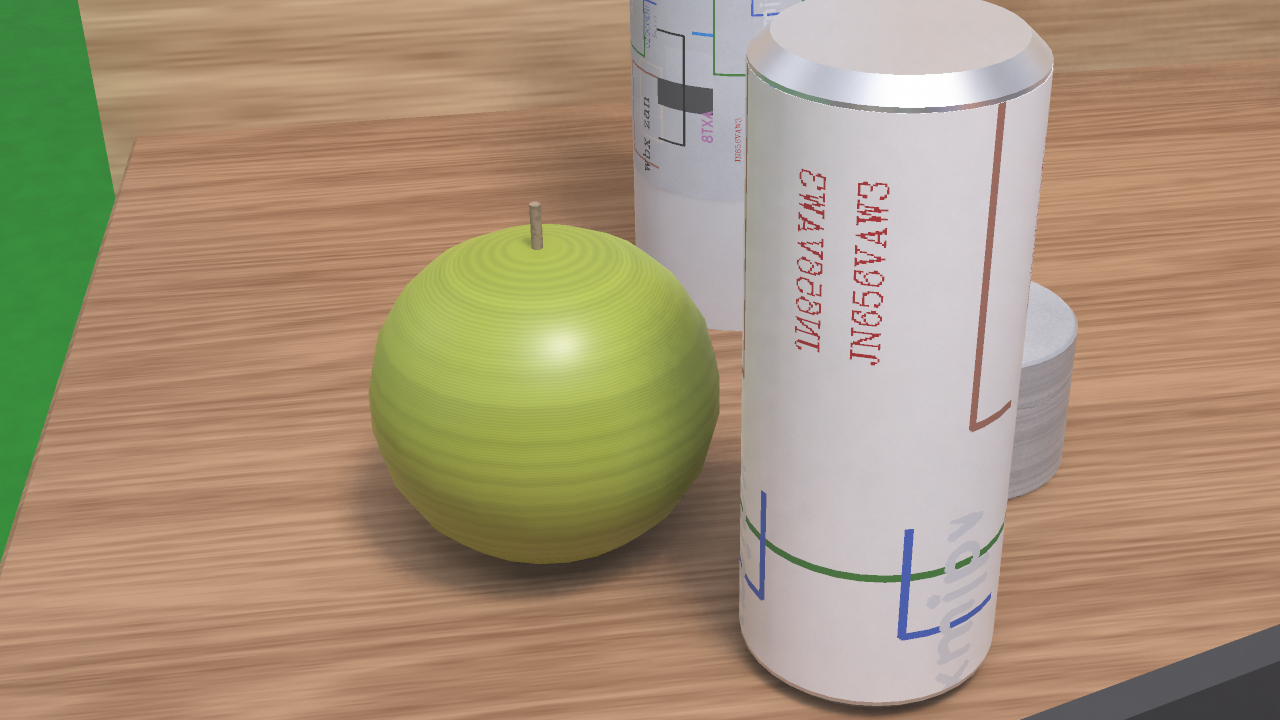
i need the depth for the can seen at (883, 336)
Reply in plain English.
The distance from the camera to the can seen at (883, 336) is 11.6 inches.
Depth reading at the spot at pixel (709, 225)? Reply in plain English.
Measured from the camera, the spot at pixel (709, 225) is 18.3 inches away.
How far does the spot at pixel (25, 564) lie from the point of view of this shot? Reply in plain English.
The distance from the camera to the spot at pixel (25, 564) is 15.3 inches.
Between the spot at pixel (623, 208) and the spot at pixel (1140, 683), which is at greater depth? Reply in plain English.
Out of the spot at pixel (623, 208) and the spot at pixel (1140, 683), the one further from the camera is the spot at pixel (623, 208).
